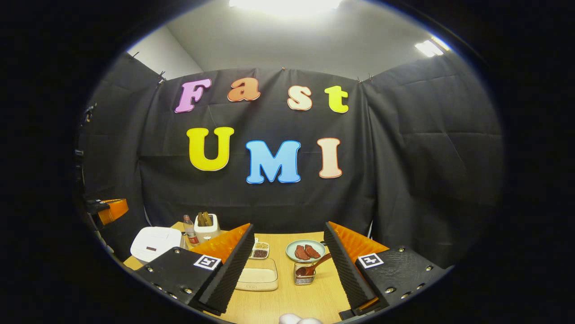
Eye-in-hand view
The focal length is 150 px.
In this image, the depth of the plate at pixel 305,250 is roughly 60 cm.
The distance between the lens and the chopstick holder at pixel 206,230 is 51 cm.
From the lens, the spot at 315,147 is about 96 cm away.
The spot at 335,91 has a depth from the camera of 102 cm.
